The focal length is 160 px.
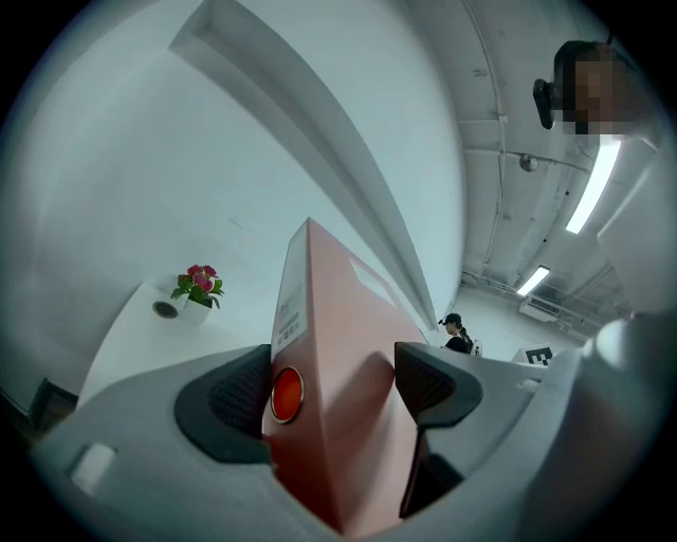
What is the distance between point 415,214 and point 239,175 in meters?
0.835

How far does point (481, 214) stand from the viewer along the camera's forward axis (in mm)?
1968

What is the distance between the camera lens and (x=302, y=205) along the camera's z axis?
558mm

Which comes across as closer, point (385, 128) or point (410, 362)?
point (410, 362)

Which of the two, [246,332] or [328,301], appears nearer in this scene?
[328,301]

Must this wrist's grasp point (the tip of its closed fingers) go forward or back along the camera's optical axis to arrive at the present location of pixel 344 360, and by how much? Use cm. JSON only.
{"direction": "back", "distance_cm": 3.8}

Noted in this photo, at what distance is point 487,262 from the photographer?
8.969 ft

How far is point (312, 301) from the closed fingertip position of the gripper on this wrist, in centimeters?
4.8

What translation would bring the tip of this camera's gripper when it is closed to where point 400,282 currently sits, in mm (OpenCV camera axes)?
(522, 63, 1197)

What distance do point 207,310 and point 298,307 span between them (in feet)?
1.330

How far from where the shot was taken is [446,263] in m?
1.786

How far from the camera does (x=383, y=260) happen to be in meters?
1.031

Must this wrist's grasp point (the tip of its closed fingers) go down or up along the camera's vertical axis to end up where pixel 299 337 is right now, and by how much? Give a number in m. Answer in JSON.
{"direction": "up", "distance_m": 0.019}

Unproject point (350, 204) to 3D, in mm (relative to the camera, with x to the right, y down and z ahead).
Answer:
(58, -297, 712)

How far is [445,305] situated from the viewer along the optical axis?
9.674ft

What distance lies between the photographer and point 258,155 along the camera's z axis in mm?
405

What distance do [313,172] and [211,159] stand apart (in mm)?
349

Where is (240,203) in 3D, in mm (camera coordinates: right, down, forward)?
(-296, -196, 420)

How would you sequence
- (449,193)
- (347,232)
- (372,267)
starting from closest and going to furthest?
(347,232) < (372,267) < (449,193)

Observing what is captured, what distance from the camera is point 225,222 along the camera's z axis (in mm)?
408

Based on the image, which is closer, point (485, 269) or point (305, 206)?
point (305, 206)

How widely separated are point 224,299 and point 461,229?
282.4 cm

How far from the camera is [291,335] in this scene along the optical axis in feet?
0.266

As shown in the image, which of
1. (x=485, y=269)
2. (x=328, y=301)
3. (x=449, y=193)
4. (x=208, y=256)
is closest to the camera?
(x=328, y=301)

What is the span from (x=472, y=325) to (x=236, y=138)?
5446mm

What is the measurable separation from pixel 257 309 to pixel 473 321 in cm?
518.8

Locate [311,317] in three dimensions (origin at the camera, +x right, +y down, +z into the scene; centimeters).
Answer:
(-1.4, 2.5, 7.9)
